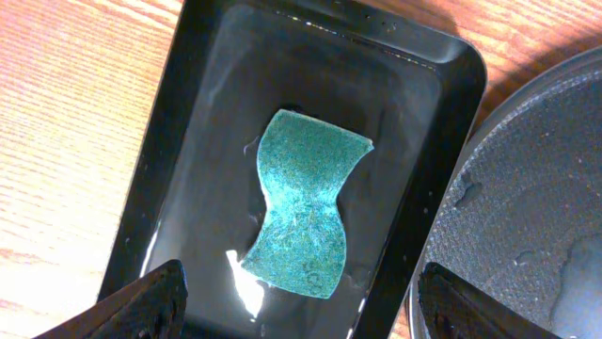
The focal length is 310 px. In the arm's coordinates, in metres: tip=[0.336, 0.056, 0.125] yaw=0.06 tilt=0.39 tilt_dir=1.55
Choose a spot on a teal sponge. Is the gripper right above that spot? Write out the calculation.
Teal sponge: pixel (303, 215)
Spot straight below the gripper: (296, 209)
Gap right in the image ≈ 0.005 m
Gap up in the image ≈ -0.003 m
Image right, in the arm's axes = (cos(yaw), sin(yaw)) = (cos(0.06), sin(0.06)) = (0.998, 0.060)
Image up, in the arm's axes = (-sin(yaw), cos(yaw)) = (-0.060, 0.998)
Move = gap right * image right + gap up * image up = 0.005 * (0.998, 0.060) + (-0.003) * (-0.060, 0.998) = (0.005, -0.003) m
Goal = tip + move = (0.336, 0.056) + (0.005, -0.003) = (0.341, 0.053) m
Distance to move = sqrt(0.005^2 + (-0.003)^2) = 0.006 m
Lined up (within 0.02 m)? 0.006 < 0.02, so yes
